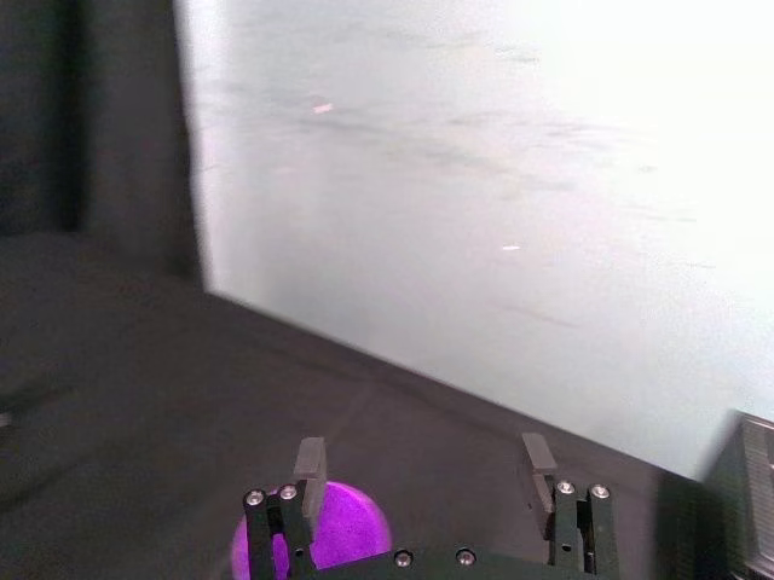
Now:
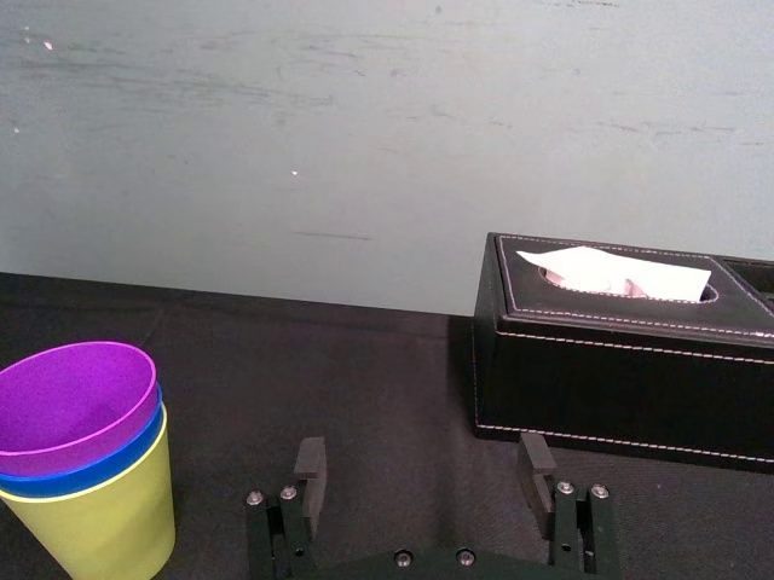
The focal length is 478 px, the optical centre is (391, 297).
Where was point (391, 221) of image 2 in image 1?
[602, 315]
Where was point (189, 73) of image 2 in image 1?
[433, 143]
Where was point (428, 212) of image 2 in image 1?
[649, 315]
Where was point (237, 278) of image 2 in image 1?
[432, 330]
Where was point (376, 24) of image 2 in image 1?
[636, 119]
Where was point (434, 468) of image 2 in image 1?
out of view
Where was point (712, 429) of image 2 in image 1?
out of view
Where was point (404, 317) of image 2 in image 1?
[605, 456]
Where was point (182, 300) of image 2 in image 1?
[389, 375]
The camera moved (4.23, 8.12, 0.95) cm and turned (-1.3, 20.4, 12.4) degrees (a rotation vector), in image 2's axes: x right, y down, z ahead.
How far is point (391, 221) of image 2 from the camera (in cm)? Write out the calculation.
Match in image 1: (602, 315)
Lens distortion: small
Corrected for the turn = (602, 315) rotated by (1.3, -20.4, -12.4) degrees = (419, 279)
Shift in y = 279 - 221 = 58 px
Pixels from centre = 279 - 297 = -18 px
Depth = (focal length * move down - pixels from centre * move ahead) / shift = (478 * 8.12 - (-18) * 0.95) / 58 = (3881.36 - (-17.1)) / 58 = 3898.46 / 58 = 67.2 cm
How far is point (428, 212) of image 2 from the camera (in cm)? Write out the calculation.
Match in image 1: (649, 315)
Lens distortion: small
Corrected for the turn = (649, 315) rotated by (1.3, -20.4, -12.4) degrees = (456, 270)
Shift in y = 270 - 212 = 58 px
Pixels from centre = 270 - 297 = -27 px
Depth = (focal length * move down - pixels from centre * move ahead) / shift = (478 * 8.12 - (-27) * 0.95) / 58 = (3881.36 - (-25.65)) / 58 = 3907.01 / 58 = 67.4 cm
